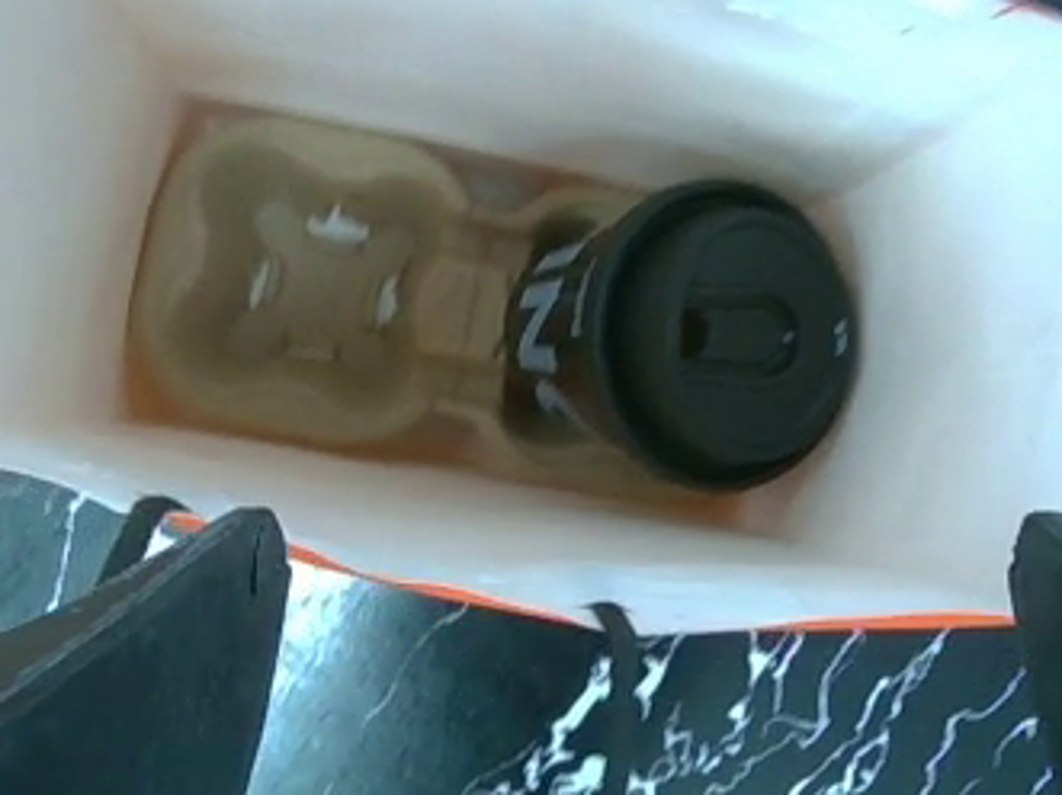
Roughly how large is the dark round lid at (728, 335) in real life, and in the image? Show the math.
Actual span ≈ 8.4 cm
Endpoints: (710, 185), (747, 484)
Apparent span = √((747 − 710)² + (484 − 185)²) = 301 px
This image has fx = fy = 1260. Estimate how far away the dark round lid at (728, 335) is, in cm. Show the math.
Depth = focal length × actual span / apparent span = 1260 × 8.4 / 301 = 35.2 cm
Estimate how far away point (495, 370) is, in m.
0.430
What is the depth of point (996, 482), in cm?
25.6
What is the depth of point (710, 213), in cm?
34.5
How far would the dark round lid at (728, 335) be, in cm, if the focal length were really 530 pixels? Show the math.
Depth = focal length × actual span / apparent span = 530 × 8.4 / 301 = 14.8 cm
